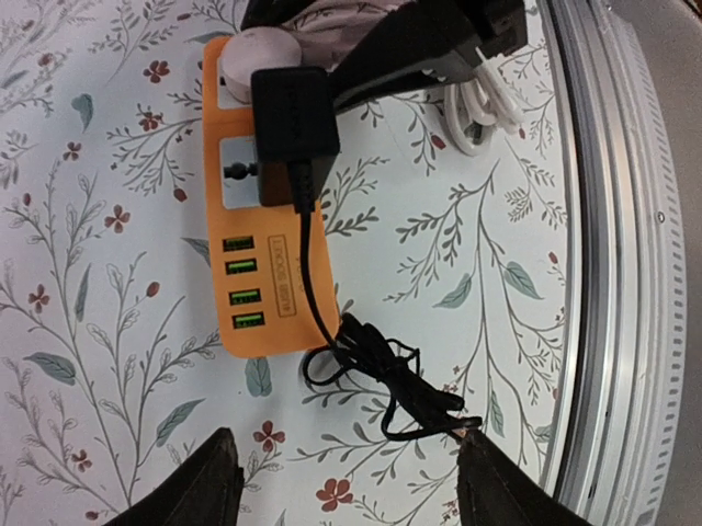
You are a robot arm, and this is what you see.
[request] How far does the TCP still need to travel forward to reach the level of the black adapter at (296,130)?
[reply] 2.1 inches
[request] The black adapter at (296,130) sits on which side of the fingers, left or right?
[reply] left
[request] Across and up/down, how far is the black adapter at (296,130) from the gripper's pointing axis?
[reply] 0.6 inches to the left, 3.0 inches up
